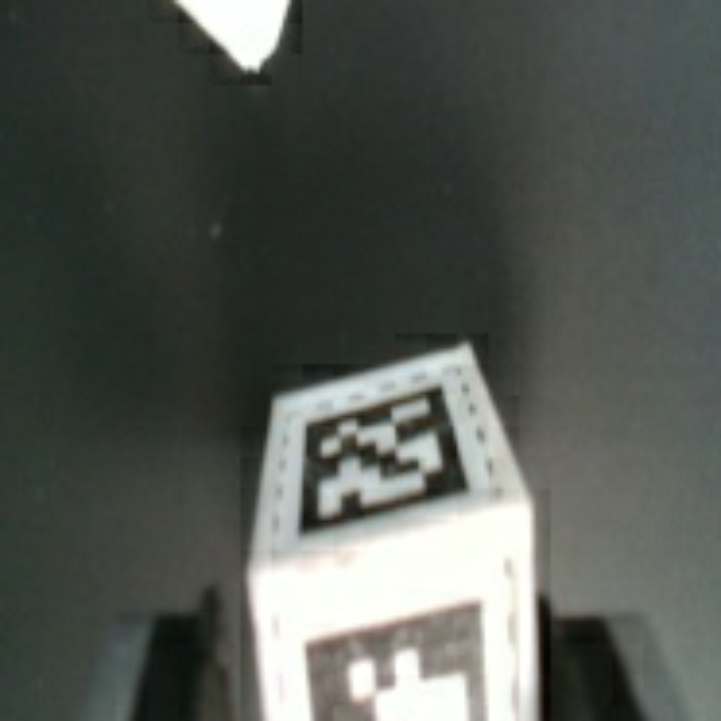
Calculate the distance from point (110, 125) to point (153, 29). [cm] -> 1.0 centimetres
is point (9, 684) closer than 6.5 centimetres to the camera
Return a boolean. -> false
Point (110, 125) is how far from the camera in cm? -> 8.6 centimetres
